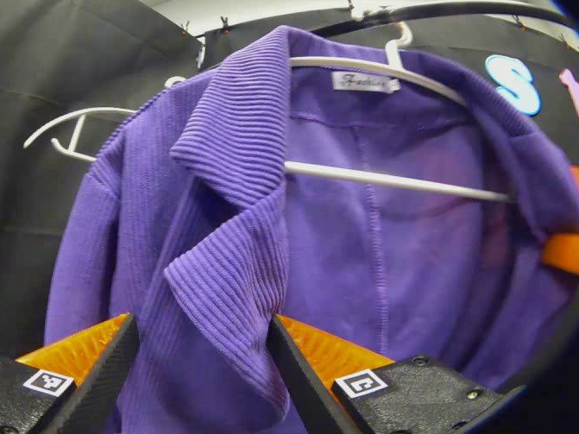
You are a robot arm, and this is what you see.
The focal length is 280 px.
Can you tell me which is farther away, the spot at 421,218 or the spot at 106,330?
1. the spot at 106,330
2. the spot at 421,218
2
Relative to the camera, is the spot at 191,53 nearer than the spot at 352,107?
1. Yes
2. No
2
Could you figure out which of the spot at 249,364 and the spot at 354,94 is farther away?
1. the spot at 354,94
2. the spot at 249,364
1
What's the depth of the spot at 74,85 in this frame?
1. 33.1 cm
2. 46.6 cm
2
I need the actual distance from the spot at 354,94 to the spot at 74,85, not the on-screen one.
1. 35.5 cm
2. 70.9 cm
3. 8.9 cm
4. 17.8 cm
2
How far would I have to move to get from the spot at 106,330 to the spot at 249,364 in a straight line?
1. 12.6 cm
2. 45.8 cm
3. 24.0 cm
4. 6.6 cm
4
